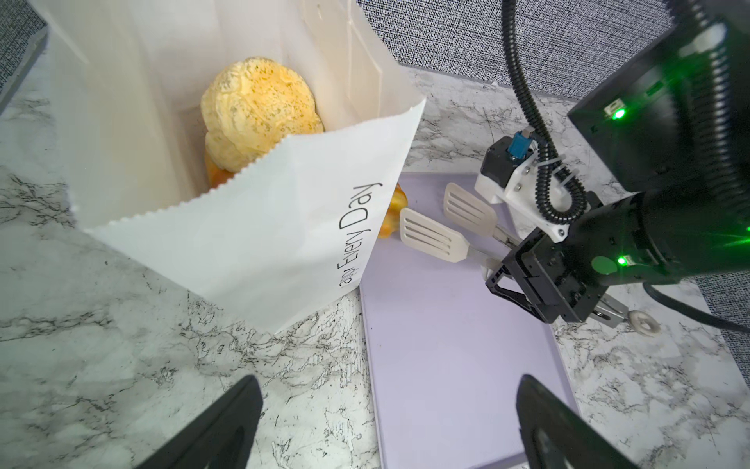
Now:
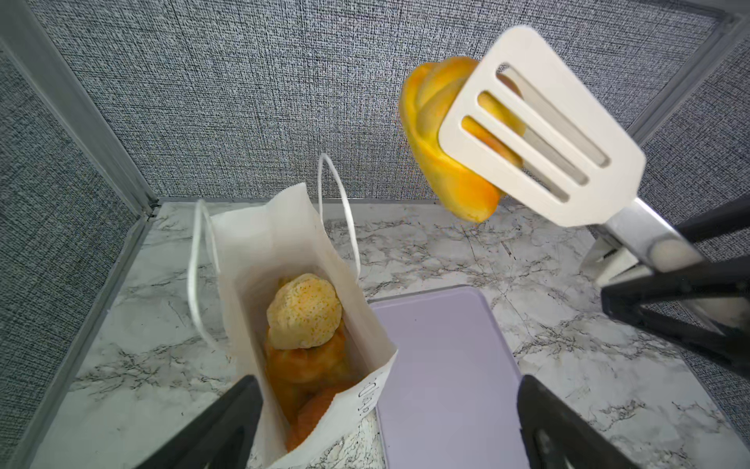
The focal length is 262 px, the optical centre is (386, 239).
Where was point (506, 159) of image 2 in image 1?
out of view
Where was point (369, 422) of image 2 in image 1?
[350, 301]
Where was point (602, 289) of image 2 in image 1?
moved
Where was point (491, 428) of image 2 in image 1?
[491, 322]
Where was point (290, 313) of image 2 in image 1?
[237, 103]
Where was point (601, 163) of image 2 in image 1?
out of view
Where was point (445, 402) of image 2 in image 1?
[442, 291]
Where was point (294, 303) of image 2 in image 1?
[245, 90]
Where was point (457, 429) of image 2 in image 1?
[452, 319]
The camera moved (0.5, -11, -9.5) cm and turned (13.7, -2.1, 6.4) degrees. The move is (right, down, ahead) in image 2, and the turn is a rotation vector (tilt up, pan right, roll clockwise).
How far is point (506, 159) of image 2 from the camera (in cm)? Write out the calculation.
In image 1: out of view, so can't triangulate
Depth by eye ≈ 12.6 cm
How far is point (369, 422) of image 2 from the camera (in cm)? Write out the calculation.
In image 1: (350, 301)
Lens distortion: small, but non-square pixels can throw off triangulation
Depth by eye ≈ 40.5 cm
